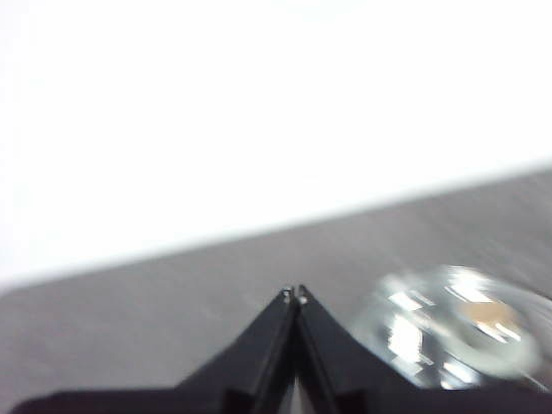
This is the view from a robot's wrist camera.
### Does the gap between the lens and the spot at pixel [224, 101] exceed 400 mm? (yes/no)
Yes.

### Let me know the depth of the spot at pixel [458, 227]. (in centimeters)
Close to 77.8 cm.

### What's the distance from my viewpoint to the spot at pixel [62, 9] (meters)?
0.638 m.

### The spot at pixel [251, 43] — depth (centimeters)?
Roughly 72.4 cm from the viewpoint.

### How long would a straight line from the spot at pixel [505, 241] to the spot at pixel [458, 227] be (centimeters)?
Around 7.7 cm, point to point.

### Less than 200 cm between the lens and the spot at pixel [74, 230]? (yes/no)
Yes.

